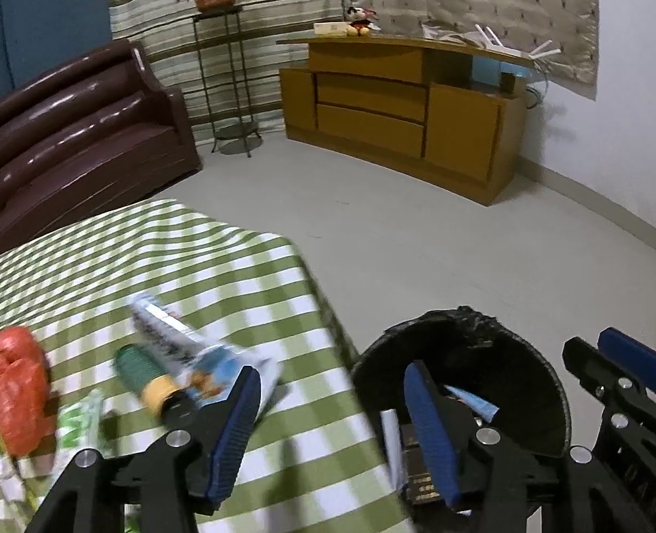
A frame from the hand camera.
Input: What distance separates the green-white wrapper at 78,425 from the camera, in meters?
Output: roughly 0.116 m
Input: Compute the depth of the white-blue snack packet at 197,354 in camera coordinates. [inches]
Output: roughly 6.1 in
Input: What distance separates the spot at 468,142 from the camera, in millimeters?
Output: roughly 1197 mm
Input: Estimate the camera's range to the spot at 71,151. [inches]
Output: roughly 55.4 in
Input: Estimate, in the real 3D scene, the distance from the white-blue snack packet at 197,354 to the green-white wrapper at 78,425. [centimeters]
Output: roughly 7.7 cm
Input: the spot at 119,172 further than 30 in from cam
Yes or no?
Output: yes
